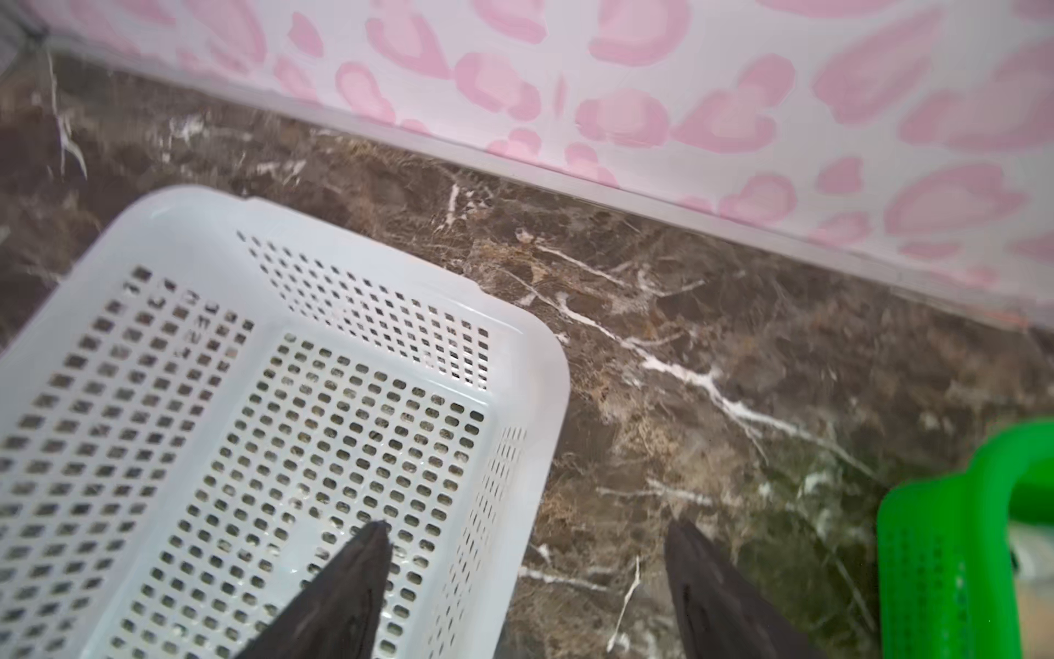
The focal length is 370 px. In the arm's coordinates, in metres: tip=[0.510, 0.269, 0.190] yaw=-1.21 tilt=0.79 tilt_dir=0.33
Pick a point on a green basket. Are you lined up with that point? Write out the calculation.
Green basket: at (946, 570)
Going straight down, the gripper lands at: (514, 506)
Gap right in the picture ≈ 0.235 m
Gap up in the picture ≈ -0.035 m
Picture right, in the arm's axes = (cos(yaw), sin(yaw)) = (cos(-1.21), sin(-1.21)) = (0.353, -0.936)
Picture up, in the arm's axes = (-sin(yaw), cos(yaw)) = (0.936, 0.353)
Move = gap right × picture right + gap up × picture up = 0.235 × (0.353, -0.936) + (-0.035) × (0.936, 0.353) = (0.050, -0.232) m
Goal = tip + move = (0.510, 0.269) + (0.050, -0.232) = (0.560, 0.037) m
Distance to move = √(0.050² + (-0.232)²) = 0.237 m
Lined up (within 0.02 m)? 0.237 ≥ 0.02, so no
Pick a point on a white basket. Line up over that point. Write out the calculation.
White basket: at (261, 383)
Going straight down, the gripper lands at: (514, 506)
Gap right in the picture ≈ -0.195 m
Gap up in the picture ≈ 0.073 m
Picture right, in the arm's axes = (cos(yaw), sin(yaw)) = (cos(-1.21), sin(-1.21)) = (0.353, -0.936)
Picture up, in the arm's axes = (-sin(yaw), cos(yaw)) = (0.936, 0.353)
Move = gap right × picture right + gap up × picture up = -0.195 × (0.353, -0.936) + 0.073 × (0.936, 0.353) = (-0.001, 0.208) m
Goal = tip + move = (0.510, 0.269) + (-0.001, 0.208) = (0.509, 0.477) m
Distance to move = √((-0.001)² + 0.208²) = 0.208 m
Lined up to begin with (within 0.02 m)? 0.208 ≥ 0.02, so no
